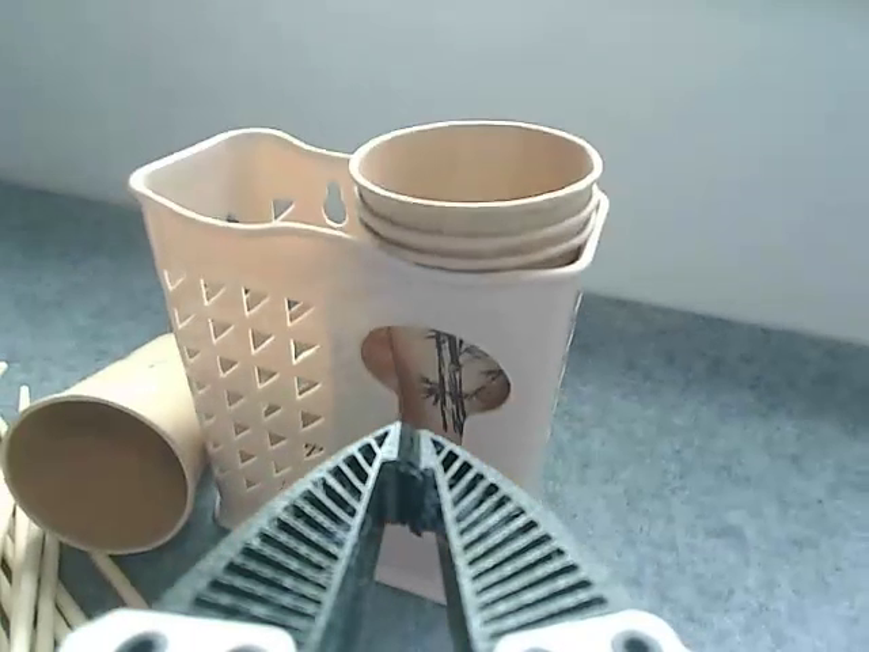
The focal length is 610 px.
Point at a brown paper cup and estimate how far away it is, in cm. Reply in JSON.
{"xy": [103, 458], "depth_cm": 28.2}
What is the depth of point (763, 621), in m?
0.252
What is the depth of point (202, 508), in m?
0.282
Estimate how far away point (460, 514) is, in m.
0.103
